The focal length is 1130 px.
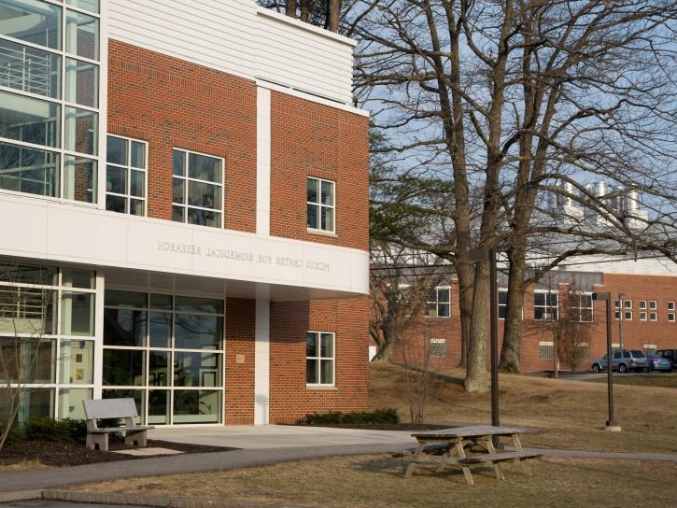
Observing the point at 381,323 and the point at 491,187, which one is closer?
the point at 491,187

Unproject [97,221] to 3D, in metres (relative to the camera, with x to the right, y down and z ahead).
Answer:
(-4.73, -0.63, 21.97)

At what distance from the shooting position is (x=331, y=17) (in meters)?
38.9

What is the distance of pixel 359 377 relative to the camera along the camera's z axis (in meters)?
32.5

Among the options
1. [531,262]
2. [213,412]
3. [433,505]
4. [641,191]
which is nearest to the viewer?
[433,505]

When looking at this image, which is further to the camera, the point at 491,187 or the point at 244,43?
the point at 491,187

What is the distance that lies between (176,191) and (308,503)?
1442 centimetres

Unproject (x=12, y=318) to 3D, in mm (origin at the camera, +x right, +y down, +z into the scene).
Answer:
(-5956, 1187, 20392)

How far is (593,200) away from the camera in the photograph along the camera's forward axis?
36380mm

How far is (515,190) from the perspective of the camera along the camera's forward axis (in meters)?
37.7

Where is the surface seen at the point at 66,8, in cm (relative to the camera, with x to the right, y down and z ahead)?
(-532, -480, 2190)

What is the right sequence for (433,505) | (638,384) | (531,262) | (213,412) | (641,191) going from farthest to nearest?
(531,262), (638,384), (641,191), (213,412), (433,505)

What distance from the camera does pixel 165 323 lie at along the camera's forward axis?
27.3 m

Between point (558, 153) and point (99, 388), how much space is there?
20.0 meters

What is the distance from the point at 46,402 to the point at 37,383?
0.48m

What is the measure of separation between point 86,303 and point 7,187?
2.99 m

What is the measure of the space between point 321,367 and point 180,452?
12.1 meters

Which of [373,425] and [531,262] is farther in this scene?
[531,262]

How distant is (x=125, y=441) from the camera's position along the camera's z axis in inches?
819

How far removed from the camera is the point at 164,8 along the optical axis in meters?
26.6

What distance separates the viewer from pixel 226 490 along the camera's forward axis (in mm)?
14574

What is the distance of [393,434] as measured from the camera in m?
25.8

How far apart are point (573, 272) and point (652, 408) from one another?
41.4m
